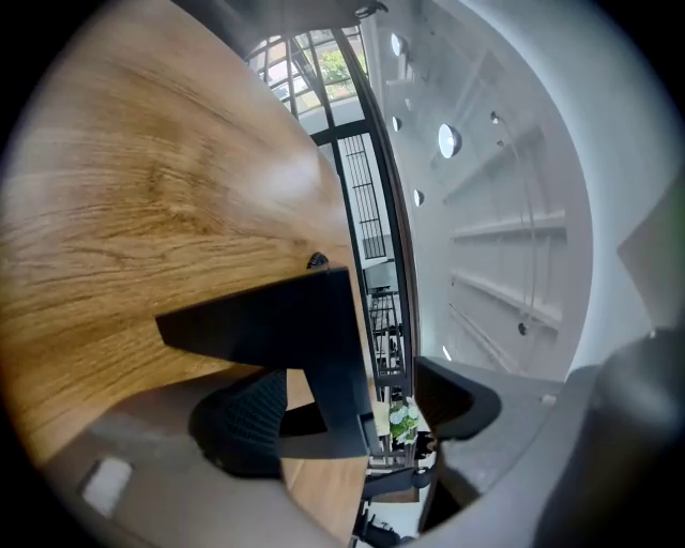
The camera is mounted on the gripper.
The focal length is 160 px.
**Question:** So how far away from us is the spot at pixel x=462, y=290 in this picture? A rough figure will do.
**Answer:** Approx. 16 feet.

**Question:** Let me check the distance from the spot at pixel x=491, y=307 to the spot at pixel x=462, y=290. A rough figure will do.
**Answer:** Approx. 6 feet.

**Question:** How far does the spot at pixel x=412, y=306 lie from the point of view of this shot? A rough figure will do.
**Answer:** Approx. 2 feet.

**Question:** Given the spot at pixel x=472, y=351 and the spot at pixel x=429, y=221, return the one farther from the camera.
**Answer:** The spot at pixel x=429, y=221.

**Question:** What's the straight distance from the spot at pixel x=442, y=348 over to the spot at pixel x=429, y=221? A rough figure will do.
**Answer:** Approx. 17 feet.

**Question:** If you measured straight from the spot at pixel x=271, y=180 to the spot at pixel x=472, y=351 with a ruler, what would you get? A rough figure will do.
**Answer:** Approx. 20 feet.

